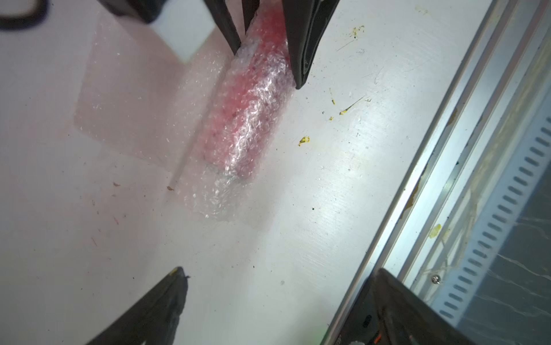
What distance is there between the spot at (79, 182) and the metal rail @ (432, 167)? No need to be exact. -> 40 cm.
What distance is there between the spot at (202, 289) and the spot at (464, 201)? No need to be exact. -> 31 cm.
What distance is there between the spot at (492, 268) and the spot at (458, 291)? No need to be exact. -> 4 cm.
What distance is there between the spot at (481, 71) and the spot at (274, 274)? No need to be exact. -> 31 cm.
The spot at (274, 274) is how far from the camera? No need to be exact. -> 23 cm.
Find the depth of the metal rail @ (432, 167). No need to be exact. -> 21 cm.
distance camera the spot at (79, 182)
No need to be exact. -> 22 cm.
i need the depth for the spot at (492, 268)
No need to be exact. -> 22 cm.
